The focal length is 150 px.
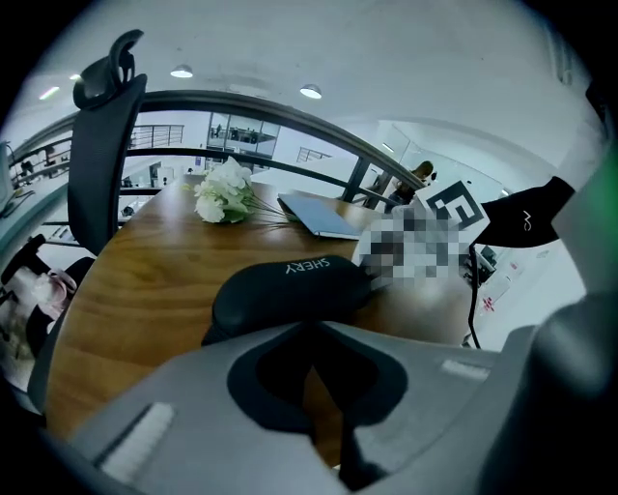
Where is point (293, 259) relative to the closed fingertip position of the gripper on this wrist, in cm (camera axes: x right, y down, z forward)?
(-3.4, -3.8, 10.7)

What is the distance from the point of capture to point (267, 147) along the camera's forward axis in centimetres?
425.2

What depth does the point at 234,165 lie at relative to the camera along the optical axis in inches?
7.93

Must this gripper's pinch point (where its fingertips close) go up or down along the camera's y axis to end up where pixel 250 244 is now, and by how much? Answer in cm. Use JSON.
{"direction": "up", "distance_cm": 6.1}

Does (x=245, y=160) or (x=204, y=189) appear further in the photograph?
(x=245, y=160)

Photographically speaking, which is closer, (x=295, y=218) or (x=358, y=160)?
(x=295, y=218)

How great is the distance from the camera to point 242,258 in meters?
0.18

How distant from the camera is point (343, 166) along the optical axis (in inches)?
79.68

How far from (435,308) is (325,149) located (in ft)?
16.97

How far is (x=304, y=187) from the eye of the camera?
1.92m

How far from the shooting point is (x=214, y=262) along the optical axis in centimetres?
16.3

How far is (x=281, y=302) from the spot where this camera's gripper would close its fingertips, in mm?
33

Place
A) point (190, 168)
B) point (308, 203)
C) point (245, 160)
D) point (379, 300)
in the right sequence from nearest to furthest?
point (379, 300) → point (308, 203) → point (245, 160) → point (190, 168)

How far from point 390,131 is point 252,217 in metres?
4.22

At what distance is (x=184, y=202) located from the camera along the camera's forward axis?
23.2cm

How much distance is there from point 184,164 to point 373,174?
6.04m

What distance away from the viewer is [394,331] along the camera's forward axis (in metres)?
0.16

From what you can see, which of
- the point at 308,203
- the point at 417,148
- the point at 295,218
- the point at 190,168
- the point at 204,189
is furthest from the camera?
the point at 190,168

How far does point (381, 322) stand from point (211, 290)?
0.21 m

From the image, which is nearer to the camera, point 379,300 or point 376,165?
point 379,300

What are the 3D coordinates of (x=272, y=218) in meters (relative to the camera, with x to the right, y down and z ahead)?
(-0.078, -0.065, 0.293)

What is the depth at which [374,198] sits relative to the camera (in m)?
0.86

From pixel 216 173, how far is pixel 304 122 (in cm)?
47.8

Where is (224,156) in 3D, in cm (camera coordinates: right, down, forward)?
(-34.3, -37.3, 47.6)

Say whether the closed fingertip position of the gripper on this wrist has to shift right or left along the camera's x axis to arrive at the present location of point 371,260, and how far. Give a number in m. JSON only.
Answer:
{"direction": "right", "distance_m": 0.072}

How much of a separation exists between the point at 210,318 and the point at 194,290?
0.125 ft

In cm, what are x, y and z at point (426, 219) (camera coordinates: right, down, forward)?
(13.8, -3.5, 14.5)
